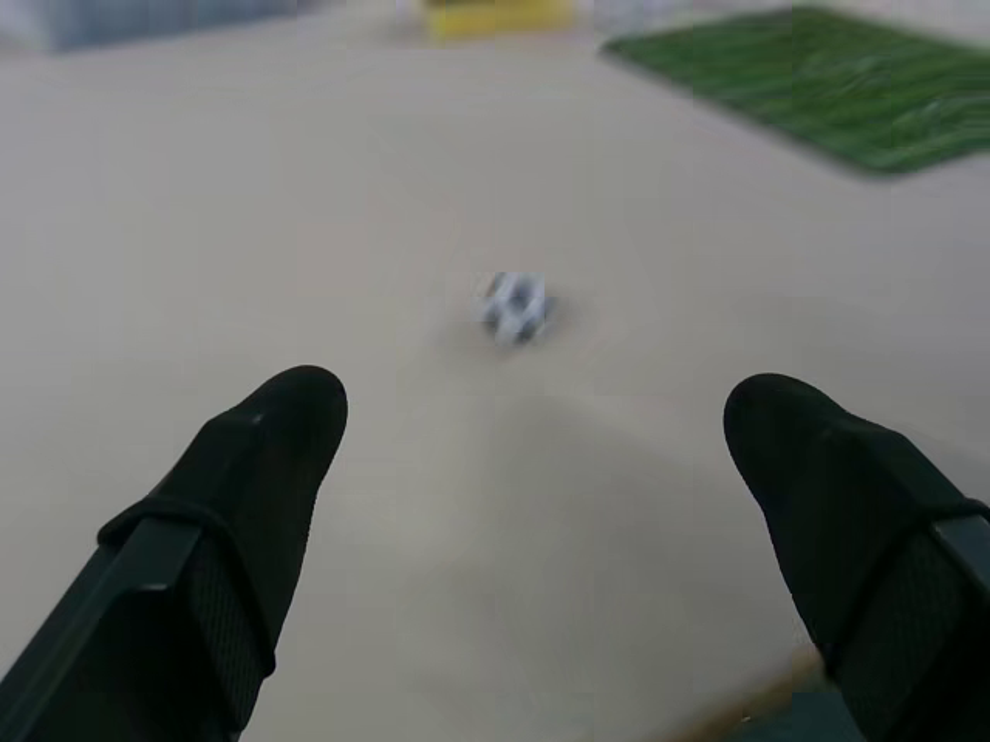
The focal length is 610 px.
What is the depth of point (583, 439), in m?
0.162
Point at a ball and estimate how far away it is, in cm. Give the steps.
Position in the image: (514, 303)
Endpoints: (485, 305), (547, 312)
Span in the image = sqrt((547 - 485)^2 + (312 - 305)^2) = 62 px
Actual span ≈ 2.1 cm
Distance from the camera = focal length * actual span / span in the image = 610 * 2.1 / 62 = 20.7 cm
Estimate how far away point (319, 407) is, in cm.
9.4
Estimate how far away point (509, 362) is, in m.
0.186
